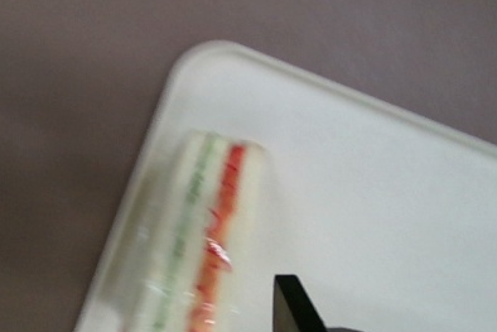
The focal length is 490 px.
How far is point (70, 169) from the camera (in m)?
0.335
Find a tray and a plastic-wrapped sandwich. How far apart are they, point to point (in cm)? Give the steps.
Tray: at (425, 236), depth ~ 32.7 cm
Plastic-wrapped sandwich: at (175, 325), depth ~ 25.2 cm
Difference in the image plane ~ 16.7 cm
Depth difference = 32.7 - 25.2 = 7.5 cm
Straight-line distance = sqrt(difference in the image plane**2 + depth difference**2) = sqrt(16.7**2 + 7.5**2) = 18.3 cm
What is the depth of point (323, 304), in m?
0.336
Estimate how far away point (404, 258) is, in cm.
33.0
